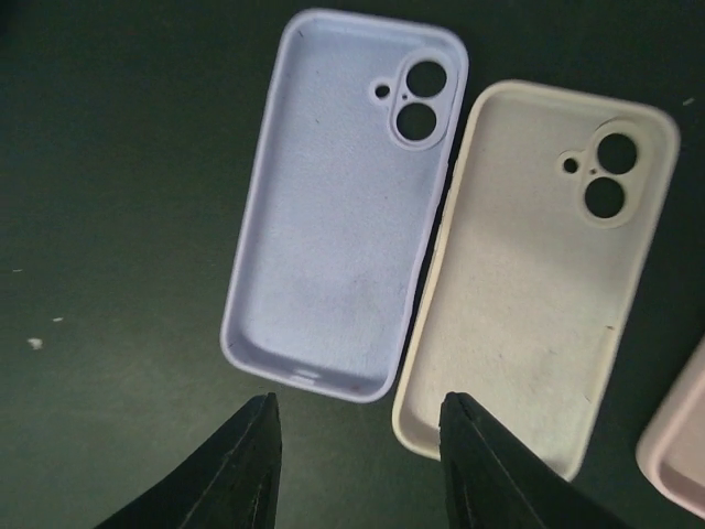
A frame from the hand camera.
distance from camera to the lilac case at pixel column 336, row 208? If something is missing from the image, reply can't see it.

I'd say 18.2 cm.

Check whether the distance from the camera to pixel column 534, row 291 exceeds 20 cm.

No.

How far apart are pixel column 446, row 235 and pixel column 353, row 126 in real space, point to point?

They're about 5.9 cm apart.

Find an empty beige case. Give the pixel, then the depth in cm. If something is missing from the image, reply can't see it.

column 529, row 276, 17.2 cm

